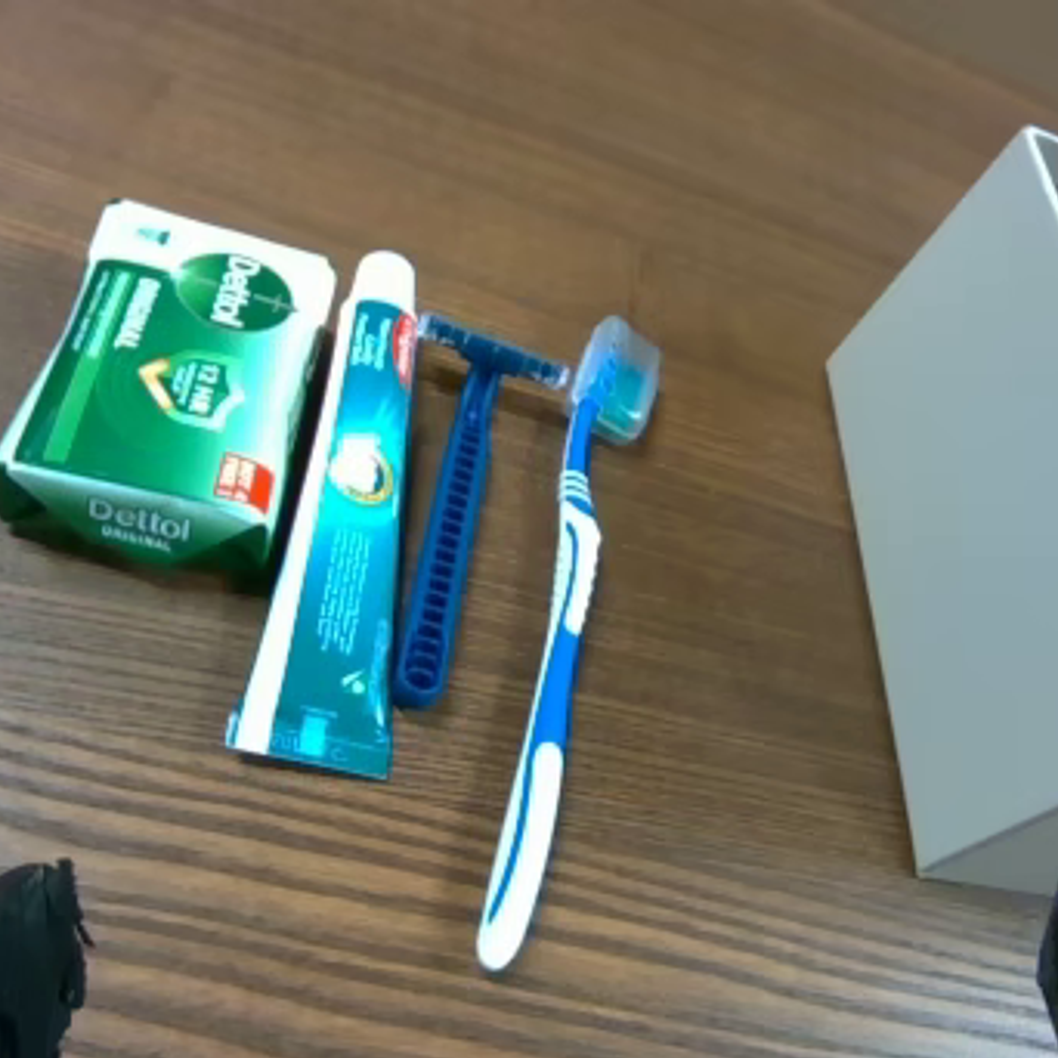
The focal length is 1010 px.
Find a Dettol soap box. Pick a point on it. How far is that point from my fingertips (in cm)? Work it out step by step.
Where the fingertips would meet: pixel (559, 915), depth ≈ 9.5 cm
Dettol soap box: pixel (143, 453), depth ≈ 20.6 cm
Forward = object depth - fingertip depth = 20.6 - 9.5 = 11.1 cm
Right of the fingertips ≈ -8.6 cm
Down from the fingertips ≈ -5.6 cm
Distance = √(forward² + right² + down²) = √(11.1² + (-8.6)² + (-5.6)²) = 15.1 cm
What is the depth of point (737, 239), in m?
0.39
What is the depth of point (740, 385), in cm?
33.8
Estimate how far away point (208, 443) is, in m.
0.21
